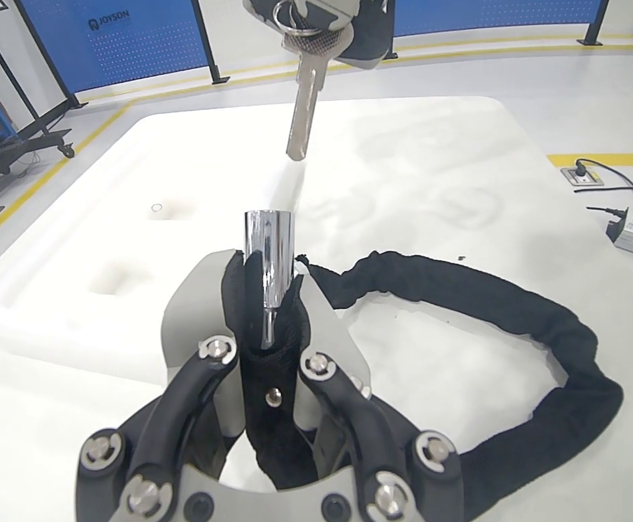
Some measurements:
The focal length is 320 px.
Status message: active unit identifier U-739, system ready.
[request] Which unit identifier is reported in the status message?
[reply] The reported unit identifier is U-739.
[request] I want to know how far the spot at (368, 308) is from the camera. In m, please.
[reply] Close to 0.244 meters.
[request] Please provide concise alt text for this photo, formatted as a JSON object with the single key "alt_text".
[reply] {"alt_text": "A robotic gripper holds a shiny metal cylinder attached to a black fabric-covered loop, while a key is held above it over a white surface."}
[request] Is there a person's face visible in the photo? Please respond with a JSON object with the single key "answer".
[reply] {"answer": "no"}
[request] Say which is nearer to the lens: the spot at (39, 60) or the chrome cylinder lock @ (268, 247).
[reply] The chrome cylinder lock @ (268, 247), I think.
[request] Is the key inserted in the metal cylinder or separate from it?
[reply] The key is separate from the metal cylinder.
